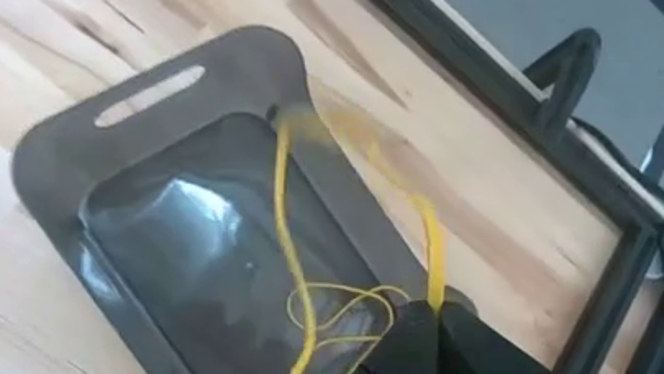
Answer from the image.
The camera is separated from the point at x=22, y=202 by 29.5 centimetres.
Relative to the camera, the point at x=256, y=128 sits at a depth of 33.8 centimetres.
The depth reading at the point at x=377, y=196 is 34.7 centimetres.
